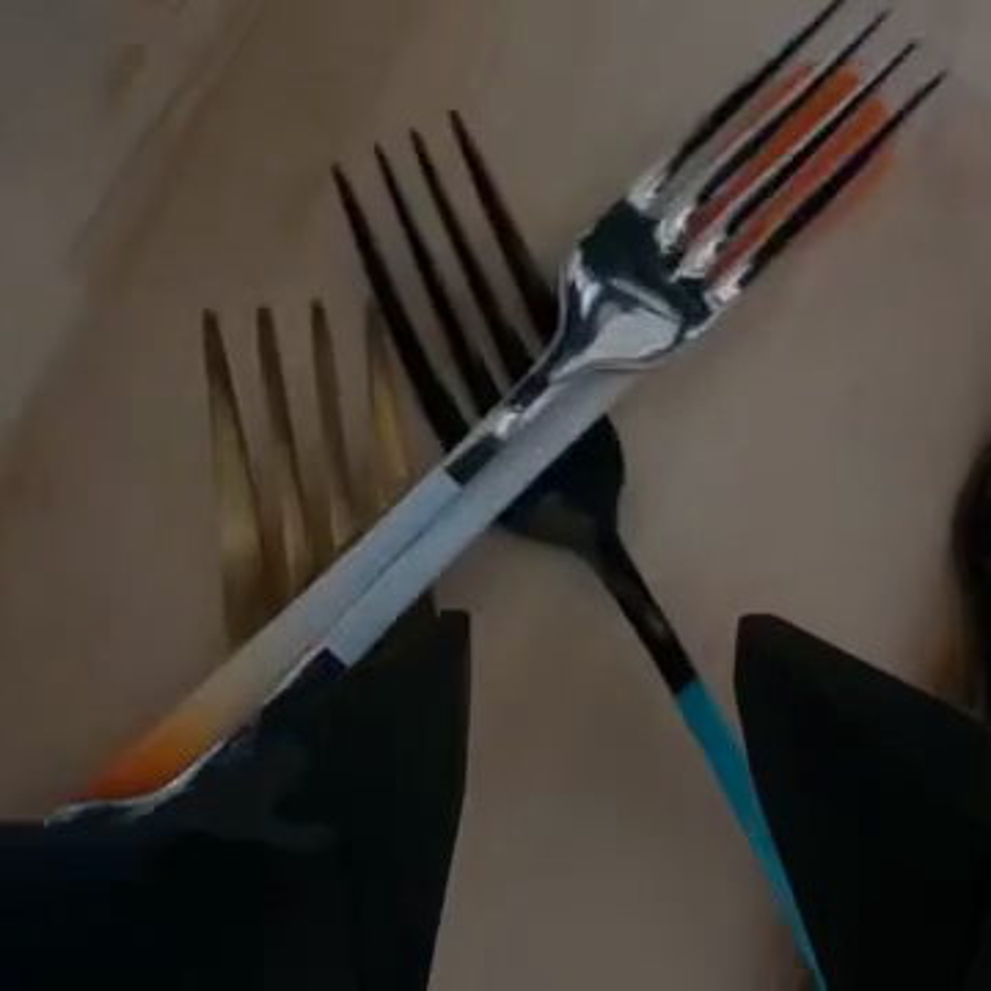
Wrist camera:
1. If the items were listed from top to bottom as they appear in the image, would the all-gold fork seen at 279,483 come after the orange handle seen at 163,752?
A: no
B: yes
A
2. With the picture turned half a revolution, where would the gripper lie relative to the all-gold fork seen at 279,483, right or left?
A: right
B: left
B
